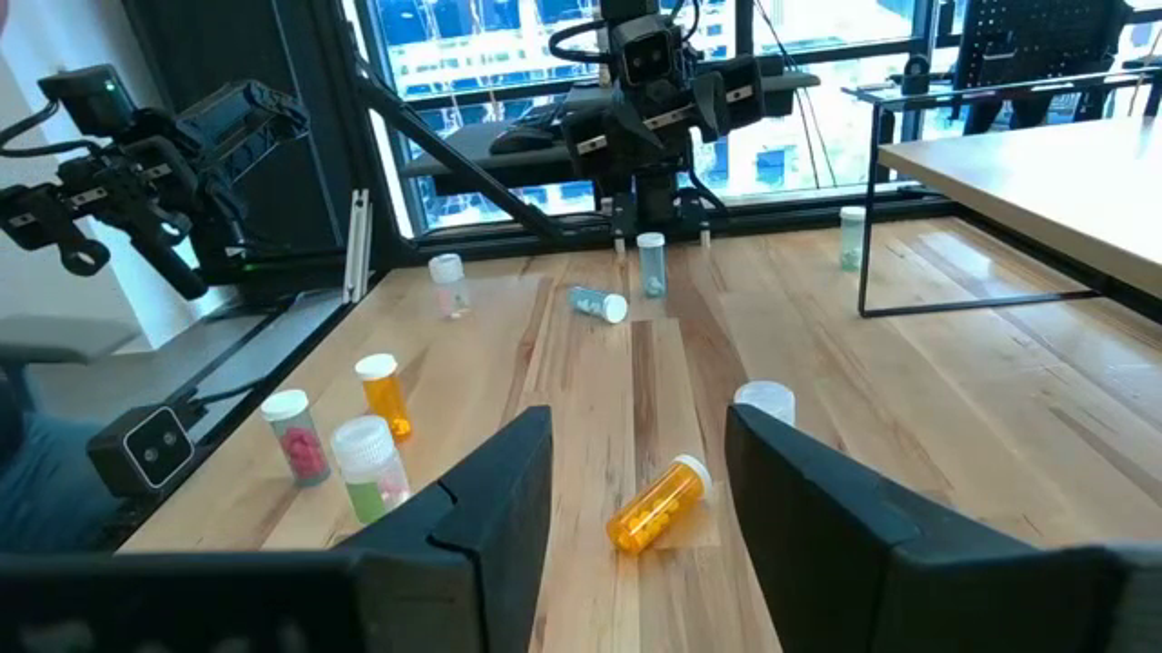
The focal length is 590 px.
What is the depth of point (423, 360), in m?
0.53
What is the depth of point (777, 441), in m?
0.09
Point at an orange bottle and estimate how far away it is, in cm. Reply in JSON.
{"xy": [376, 370], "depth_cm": 39.9}
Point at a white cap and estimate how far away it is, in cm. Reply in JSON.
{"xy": [287, 401], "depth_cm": 36.9}
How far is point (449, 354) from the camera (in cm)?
54.0
